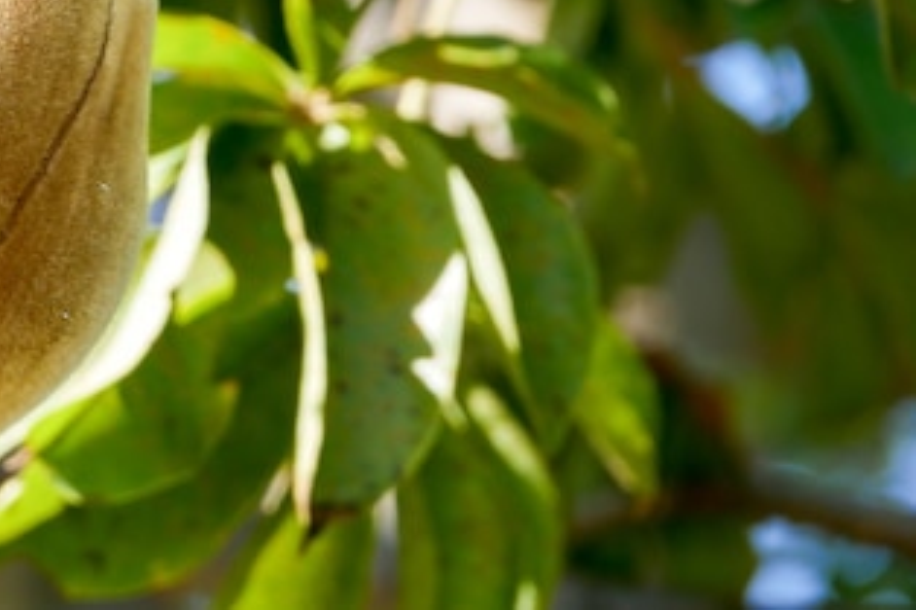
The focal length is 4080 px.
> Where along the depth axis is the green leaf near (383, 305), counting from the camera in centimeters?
About 104.0 cm.
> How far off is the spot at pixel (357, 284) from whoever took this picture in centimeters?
104.3 cm or so.
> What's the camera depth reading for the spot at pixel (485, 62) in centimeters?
Around 107.9 cm.
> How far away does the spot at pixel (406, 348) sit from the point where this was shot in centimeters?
It's about 102.8 cm away.
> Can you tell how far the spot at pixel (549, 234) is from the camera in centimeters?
108.0 cm, roughly.
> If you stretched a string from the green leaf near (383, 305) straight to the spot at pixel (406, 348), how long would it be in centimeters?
It's about 1.7 cm.
